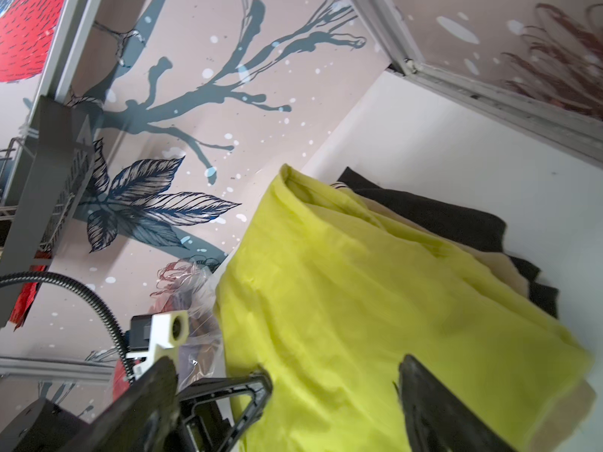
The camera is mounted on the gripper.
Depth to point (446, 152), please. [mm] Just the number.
335
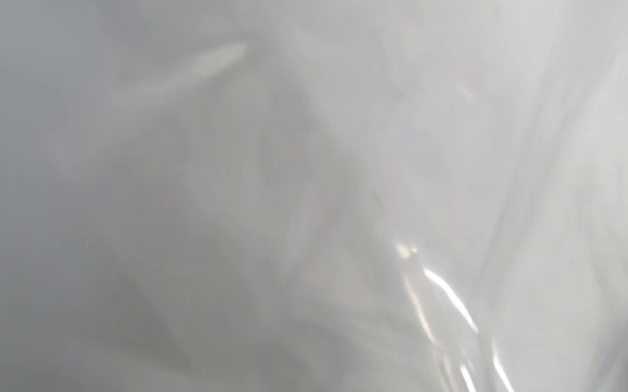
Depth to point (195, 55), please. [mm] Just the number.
94
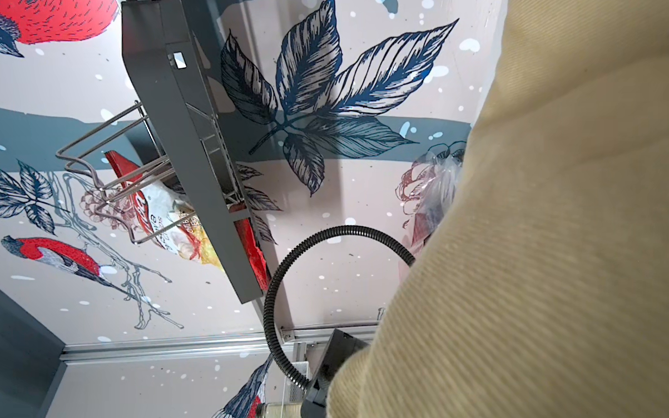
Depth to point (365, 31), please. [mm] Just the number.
526
